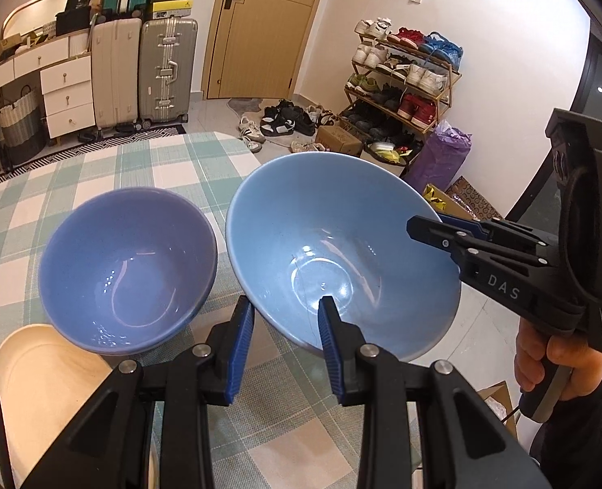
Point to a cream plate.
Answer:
(49,373)

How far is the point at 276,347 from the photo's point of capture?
297mm

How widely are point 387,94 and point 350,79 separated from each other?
15.05 inches

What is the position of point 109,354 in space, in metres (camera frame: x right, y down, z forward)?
(-0.153, 0.092, 0.143)

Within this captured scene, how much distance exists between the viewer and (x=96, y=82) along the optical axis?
997 mm

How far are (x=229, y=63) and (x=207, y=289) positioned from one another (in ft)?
8.741

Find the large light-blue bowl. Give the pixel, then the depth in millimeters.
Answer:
(333, 243), 228 millimeters

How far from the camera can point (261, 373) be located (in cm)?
26.8

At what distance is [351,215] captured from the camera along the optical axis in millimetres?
229

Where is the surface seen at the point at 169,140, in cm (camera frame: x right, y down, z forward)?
(-34.0, -27.0, 54.2)

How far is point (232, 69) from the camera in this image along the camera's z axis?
2.058 metres

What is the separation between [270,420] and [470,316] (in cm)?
144.7

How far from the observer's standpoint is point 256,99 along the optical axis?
2.513 meters

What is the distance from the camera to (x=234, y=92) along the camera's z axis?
7.521 ft

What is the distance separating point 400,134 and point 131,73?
6.711ft

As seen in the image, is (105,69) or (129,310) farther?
(105,69)

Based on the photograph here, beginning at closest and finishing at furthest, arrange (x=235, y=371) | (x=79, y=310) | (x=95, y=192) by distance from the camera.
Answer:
(x=235, y=371) < (x=79, y=310) < (x=95, y=192)

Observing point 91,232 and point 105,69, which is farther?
point 105,69

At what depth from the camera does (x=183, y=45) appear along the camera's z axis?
3.920 ft
